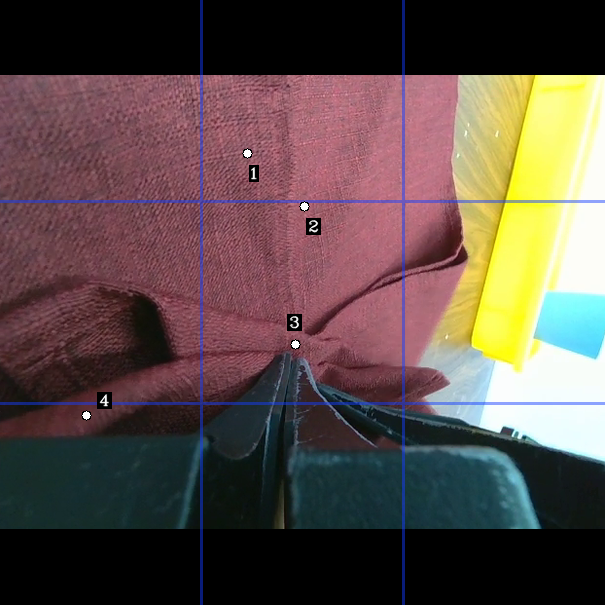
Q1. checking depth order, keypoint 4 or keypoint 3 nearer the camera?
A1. keypoint 4

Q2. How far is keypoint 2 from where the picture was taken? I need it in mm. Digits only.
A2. 143

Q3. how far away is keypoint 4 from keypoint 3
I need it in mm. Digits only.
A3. 82

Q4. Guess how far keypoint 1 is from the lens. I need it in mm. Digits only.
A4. 117

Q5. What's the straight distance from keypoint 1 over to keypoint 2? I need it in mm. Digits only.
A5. 33

